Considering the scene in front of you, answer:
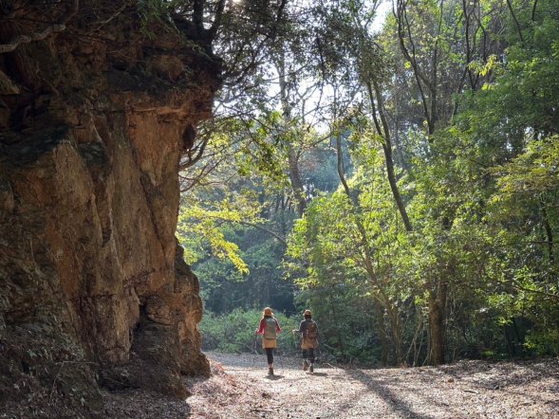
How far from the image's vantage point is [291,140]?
10568 mm

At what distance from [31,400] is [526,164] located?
7762mm

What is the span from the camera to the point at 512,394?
8.58 meters

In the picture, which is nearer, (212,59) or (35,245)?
(35,245)

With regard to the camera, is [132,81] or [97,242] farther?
[132,81]

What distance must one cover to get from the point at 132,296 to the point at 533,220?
30.8 ft

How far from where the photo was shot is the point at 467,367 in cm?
1239

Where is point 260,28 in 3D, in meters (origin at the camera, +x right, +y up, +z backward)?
(-0.34, 3.23, -9.02)

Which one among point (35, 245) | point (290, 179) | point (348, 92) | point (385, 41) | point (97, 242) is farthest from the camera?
point (290, 179)

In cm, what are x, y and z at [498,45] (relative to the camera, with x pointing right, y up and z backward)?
(840, 627, -1936)

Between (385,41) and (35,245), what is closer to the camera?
(35,245)

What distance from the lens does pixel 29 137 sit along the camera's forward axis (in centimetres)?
584

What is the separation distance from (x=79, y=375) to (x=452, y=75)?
65.6 feet

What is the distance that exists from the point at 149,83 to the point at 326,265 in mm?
12120

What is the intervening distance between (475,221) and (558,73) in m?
3.74

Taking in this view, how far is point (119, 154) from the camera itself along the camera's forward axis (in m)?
7.48

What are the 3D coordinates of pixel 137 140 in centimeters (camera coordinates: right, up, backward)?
(-234, 113, -830)

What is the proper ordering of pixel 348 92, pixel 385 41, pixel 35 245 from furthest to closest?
pixel 385 41
pixel 348 92
pixel 35 245

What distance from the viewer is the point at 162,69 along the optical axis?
8.38 metres

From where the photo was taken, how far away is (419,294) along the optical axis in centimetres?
1435

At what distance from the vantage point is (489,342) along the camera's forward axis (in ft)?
52.2

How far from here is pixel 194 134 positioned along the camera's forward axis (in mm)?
10047

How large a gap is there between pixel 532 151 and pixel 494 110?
4038mm
